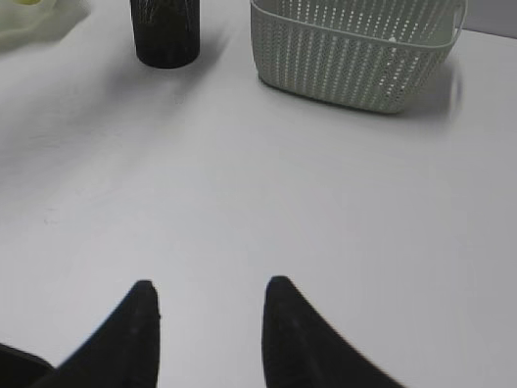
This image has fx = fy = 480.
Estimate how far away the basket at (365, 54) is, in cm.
45.5
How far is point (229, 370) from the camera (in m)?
0.33
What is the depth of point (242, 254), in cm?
39.0
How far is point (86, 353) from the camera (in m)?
0.08
